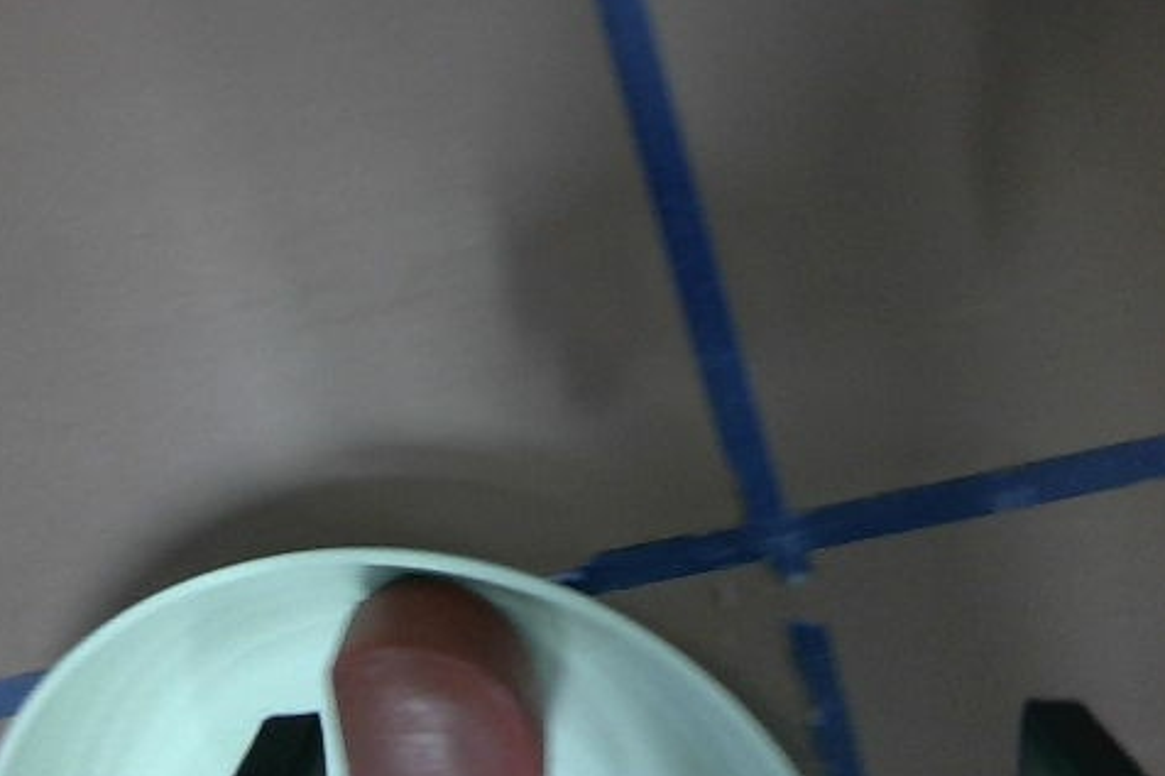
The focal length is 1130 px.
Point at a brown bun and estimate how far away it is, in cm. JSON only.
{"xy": [436, 733], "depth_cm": 21.5}
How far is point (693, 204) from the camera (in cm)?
22.1
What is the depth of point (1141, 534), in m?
0.231
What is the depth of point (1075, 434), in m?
0.226
